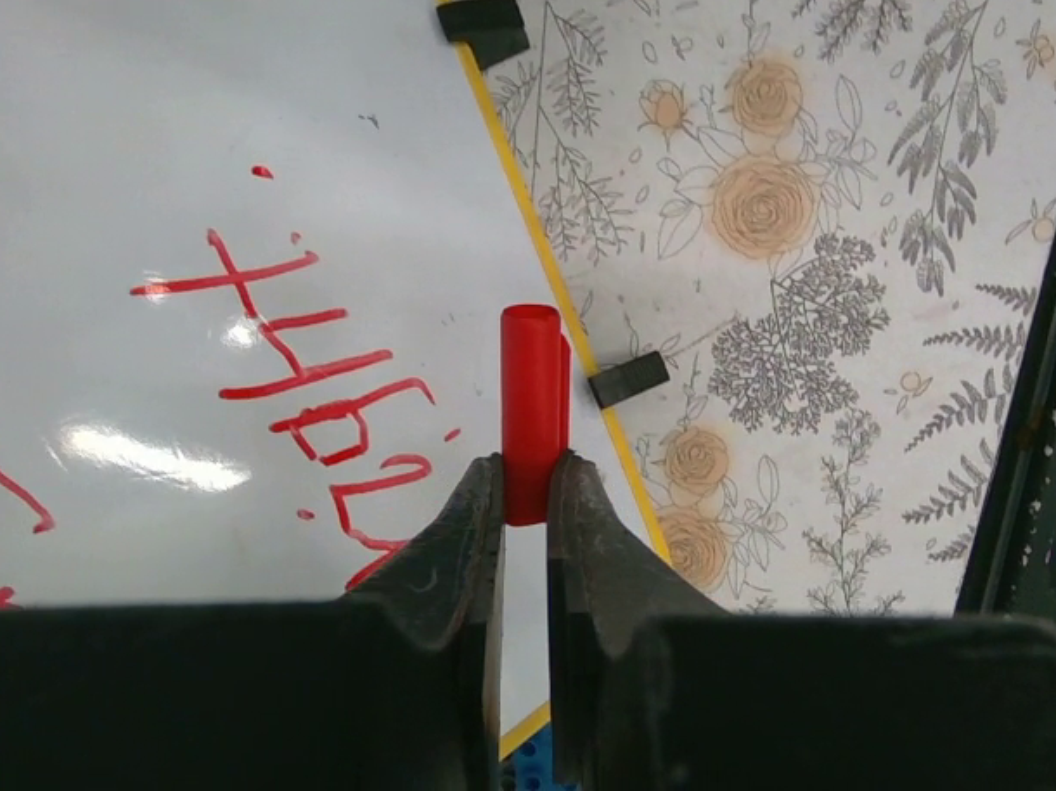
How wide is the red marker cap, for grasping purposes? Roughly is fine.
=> 12 millimetres
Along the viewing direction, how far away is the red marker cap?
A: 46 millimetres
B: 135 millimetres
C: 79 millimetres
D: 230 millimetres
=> B: 135 millimetres
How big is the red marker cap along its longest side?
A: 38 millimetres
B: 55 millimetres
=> A: 38 millimetres
